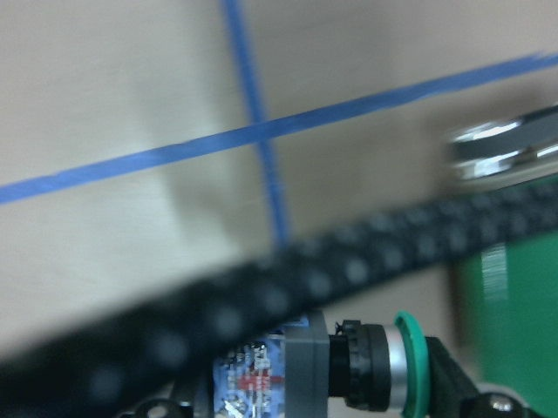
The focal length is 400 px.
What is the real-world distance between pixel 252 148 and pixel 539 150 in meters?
0.17

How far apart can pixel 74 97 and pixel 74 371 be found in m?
0.17

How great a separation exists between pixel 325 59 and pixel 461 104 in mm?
94

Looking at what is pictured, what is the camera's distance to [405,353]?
13.8cm

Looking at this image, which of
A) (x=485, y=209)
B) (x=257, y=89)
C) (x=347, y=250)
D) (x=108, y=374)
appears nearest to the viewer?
(x=108, y=374)

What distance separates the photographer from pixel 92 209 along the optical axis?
0.25 metres

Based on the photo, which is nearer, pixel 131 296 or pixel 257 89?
pixel 257 89

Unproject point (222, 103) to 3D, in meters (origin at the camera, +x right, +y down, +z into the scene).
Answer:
(-0.036, -0.066, 0.246)

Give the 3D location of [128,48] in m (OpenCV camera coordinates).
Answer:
(-0.088, -0.094, 0.234)

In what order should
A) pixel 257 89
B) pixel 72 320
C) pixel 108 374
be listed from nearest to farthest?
pixel 108 374, pixel 257 89, pixel 72 320

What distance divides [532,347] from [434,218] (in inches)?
3.97

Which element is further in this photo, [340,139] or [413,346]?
[340,139]

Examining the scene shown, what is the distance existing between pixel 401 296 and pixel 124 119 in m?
0.21

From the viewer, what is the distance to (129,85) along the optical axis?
238mm

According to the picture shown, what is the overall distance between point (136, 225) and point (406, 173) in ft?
0.58

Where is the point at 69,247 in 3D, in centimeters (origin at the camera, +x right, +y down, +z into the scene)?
(-13.4, 2.4, 25.6)

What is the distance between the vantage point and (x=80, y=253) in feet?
0.84

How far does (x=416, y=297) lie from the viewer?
27.3 cm

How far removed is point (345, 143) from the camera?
0.26m

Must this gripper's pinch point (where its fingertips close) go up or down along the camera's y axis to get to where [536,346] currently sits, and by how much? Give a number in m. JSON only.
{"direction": "down", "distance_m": 0.020}

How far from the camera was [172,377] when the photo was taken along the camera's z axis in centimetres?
13.4

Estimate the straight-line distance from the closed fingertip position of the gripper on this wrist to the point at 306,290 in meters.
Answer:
0.03

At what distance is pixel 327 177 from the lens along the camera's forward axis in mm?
260

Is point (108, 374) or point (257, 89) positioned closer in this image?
point (108, 374)

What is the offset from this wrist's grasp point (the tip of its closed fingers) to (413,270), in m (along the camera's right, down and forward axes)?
(0.055, -0.027, 0.046)

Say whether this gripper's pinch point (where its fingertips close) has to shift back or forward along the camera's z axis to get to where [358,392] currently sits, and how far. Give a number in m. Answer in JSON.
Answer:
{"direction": "back", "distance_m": 0.026}

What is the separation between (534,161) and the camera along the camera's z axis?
0.23m
